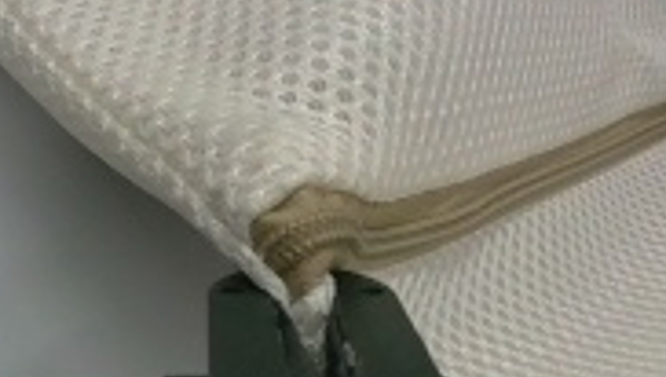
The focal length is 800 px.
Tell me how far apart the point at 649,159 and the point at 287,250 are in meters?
0.153

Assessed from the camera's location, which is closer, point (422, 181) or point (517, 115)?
point (422, 181)

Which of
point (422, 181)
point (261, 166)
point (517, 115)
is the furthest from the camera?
point (517, 115)

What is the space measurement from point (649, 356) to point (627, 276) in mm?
25

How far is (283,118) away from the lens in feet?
0.394

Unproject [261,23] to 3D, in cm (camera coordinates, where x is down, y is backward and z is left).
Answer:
(-2.9, -14.6, 1.3)

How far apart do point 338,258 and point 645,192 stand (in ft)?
0.408

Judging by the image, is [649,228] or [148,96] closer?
[148,96]

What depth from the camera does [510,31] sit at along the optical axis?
0.612 ft

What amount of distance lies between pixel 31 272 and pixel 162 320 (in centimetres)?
3.1

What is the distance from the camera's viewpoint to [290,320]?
10.1cm

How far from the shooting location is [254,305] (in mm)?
98

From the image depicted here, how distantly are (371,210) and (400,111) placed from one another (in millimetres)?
21

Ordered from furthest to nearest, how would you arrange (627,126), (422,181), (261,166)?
(627,126) > (422,181) > (261,166)

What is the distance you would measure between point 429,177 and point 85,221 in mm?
85

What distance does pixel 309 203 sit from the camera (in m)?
0.112

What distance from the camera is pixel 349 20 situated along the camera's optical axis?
0.494ft

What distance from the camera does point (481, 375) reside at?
13.2cm

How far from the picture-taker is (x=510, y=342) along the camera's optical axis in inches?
5.74

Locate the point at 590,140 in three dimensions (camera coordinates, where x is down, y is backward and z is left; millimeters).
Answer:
(-11, -210, -63)

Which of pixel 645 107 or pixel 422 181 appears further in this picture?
pixel 645 107

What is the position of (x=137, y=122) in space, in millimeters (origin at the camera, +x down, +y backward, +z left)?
(-10, -116, 29)

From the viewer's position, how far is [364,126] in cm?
13.2
